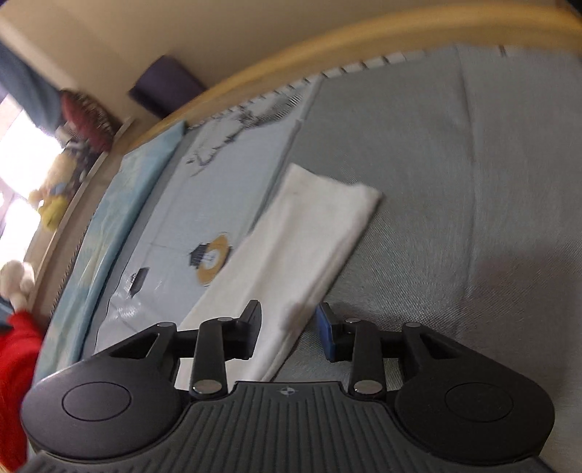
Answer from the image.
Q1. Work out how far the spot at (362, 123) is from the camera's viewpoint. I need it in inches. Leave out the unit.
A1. 10.0

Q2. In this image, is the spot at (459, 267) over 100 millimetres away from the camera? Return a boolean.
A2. True

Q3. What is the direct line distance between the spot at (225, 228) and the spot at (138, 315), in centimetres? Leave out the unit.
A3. 19.3

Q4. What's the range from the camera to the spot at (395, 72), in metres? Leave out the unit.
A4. 0.262

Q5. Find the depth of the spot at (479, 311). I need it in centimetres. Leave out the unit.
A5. 12.2

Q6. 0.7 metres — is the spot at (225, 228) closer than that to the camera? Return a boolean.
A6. True

